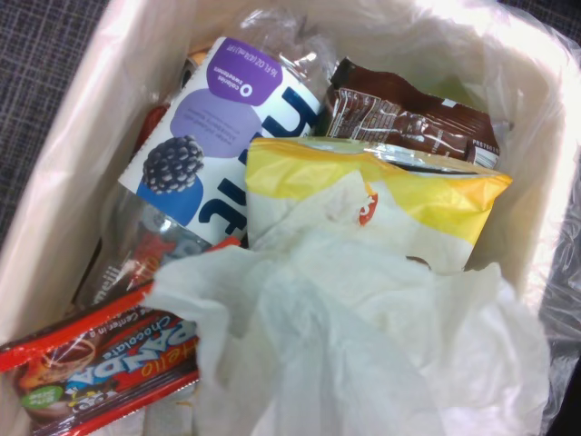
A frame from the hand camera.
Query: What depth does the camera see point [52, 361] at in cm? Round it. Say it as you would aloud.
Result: Twenty centimetres.
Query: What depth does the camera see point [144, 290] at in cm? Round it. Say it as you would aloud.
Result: Twenty-one centimetres.
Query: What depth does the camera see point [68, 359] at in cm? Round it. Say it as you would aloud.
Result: Twenty-one centimetres.
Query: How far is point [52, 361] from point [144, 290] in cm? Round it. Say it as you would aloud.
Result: Four centimetres.
